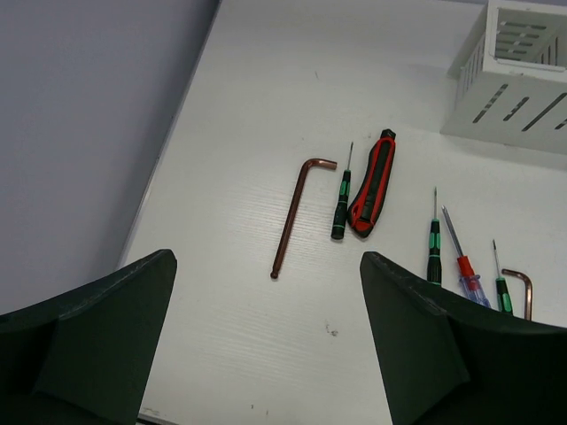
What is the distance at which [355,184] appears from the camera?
0.47 metres

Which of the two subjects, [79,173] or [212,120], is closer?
[79,173]

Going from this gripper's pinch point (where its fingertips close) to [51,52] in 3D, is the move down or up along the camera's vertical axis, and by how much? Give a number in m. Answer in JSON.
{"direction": "up", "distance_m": 0.175}

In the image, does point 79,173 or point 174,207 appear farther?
point 174,207

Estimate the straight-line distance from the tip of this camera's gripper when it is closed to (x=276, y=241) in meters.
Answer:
0.30

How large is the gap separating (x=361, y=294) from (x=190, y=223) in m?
0.24

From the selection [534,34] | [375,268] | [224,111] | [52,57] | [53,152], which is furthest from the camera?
[224,111]

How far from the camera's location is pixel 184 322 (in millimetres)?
429

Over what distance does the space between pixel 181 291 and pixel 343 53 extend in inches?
17.09

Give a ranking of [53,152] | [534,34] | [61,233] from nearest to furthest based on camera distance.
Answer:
[53,152], [61,233], [534,34]

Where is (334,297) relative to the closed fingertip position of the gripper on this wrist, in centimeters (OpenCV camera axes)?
(7.3, 8.1, 27.7)

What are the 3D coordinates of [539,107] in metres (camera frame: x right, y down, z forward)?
(0.302, -0.129, 0.398)

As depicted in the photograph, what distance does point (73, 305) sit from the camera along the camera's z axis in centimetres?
8.5

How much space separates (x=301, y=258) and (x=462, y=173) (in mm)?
249

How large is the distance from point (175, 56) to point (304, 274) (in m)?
0.40

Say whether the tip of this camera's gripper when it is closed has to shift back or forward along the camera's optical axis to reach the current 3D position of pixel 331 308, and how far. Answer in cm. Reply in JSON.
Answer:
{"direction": "forward", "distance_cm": 27.3}

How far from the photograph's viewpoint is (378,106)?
0.51 meters

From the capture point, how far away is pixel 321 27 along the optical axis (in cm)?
56.7

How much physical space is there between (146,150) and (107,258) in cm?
16.5

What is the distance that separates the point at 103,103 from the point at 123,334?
384 millimetres

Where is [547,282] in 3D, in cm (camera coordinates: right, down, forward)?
(32.4, 7.8, 41.4)

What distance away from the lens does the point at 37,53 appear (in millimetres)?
312

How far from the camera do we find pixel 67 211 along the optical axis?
38.6cm

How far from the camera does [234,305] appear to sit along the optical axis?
0.43 metres

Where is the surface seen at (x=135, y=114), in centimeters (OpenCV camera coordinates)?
(-19.8, -14.3, 47.4)

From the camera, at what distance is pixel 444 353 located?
0.247 ft

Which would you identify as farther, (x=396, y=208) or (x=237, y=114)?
(x=237, y=114)
